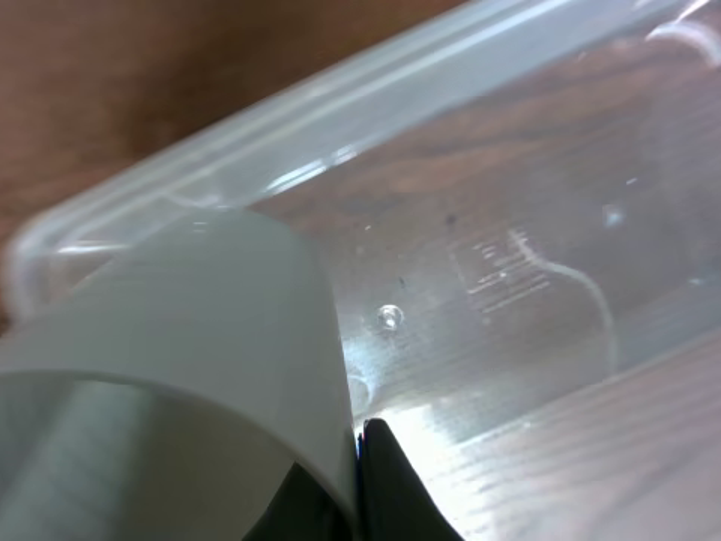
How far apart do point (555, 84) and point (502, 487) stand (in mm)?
202

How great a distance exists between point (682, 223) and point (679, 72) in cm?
7.1

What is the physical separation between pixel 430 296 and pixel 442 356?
0.102 ft

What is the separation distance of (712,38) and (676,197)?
0.246 feet

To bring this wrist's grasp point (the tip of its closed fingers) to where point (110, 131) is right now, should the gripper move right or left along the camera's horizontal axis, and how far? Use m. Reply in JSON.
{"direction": "left", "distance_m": 0.111}

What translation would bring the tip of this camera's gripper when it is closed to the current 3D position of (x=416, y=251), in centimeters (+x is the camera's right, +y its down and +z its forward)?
(3.1, -4.3, 14.0)

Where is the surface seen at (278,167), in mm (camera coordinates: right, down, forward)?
(-38, -48, 226)

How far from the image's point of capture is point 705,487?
0.264 metres

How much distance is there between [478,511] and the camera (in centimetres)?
25.6

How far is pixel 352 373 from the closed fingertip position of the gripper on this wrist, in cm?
14.6

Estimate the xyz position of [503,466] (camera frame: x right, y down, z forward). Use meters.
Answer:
(0.074, 0.101, 0.254)

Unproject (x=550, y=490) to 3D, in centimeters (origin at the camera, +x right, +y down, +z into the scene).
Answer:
(9.9, 11.5, 25.8)

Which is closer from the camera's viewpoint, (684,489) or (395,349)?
(395,349)

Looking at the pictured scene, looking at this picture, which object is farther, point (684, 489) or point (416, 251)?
point (684, 489)

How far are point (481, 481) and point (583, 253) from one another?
5.00 inches

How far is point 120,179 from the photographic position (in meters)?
0.223

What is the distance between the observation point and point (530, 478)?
0.256m

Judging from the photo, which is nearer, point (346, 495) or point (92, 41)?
point (346, 495)

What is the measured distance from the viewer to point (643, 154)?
238 millimetres

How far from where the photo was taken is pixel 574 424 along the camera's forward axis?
25.4 centimetres

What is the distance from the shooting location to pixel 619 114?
0.234 meters

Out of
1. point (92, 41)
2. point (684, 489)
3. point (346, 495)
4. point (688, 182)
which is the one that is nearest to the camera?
point (346, 495)

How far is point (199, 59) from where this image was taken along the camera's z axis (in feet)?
0.718

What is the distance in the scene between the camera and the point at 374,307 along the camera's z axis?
0.237 metres

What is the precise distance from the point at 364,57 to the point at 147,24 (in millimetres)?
99

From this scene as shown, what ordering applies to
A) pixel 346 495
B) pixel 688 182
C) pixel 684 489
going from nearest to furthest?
pixel 346 495 → pixel 688 182 → pixel 684 489

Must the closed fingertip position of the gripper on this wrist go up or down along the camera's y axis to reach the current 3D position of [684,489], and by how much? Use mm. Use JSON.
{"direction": "down", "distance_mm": 82}
